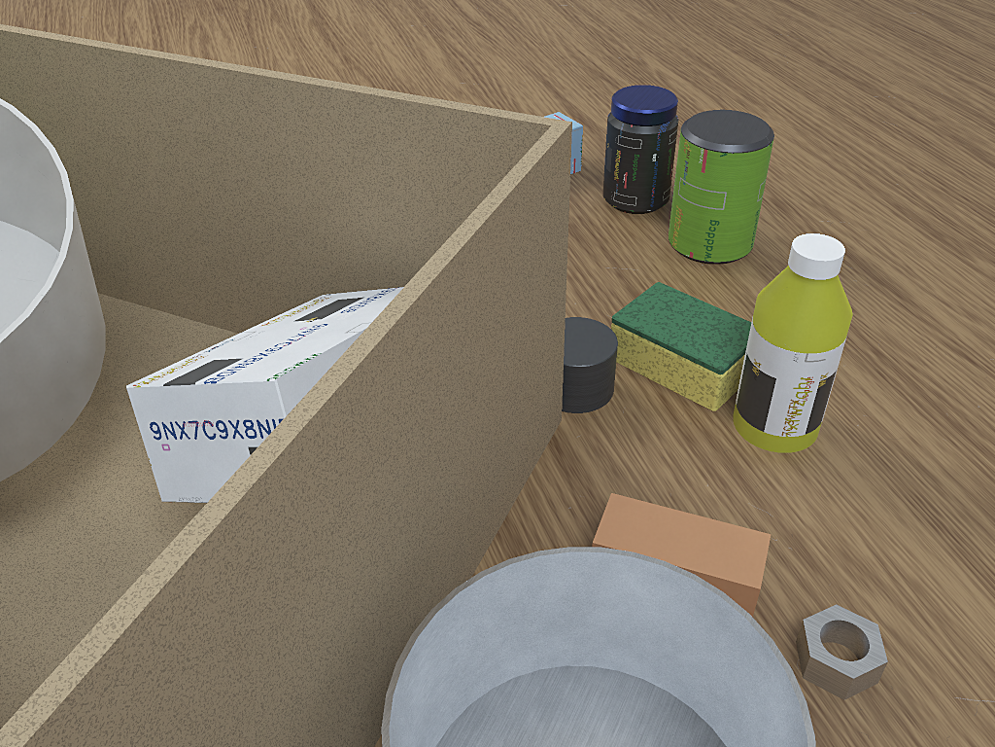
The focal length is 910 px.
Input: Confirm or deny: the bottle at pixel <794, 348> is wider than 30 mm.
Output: Yep.
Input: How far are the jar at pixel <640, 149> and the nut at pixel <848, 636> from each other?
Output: 463 mm.
